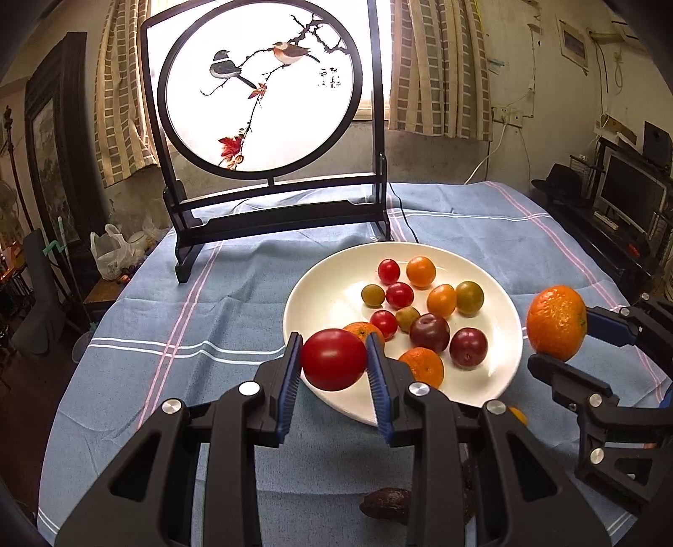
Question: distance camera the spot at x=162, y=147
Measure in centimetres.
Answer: Approximately 30.2 cm

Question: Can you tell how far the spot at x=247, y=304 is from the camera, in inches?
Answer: Approximately 12.7 in

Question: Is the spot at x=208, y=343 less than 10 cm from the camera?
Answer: No

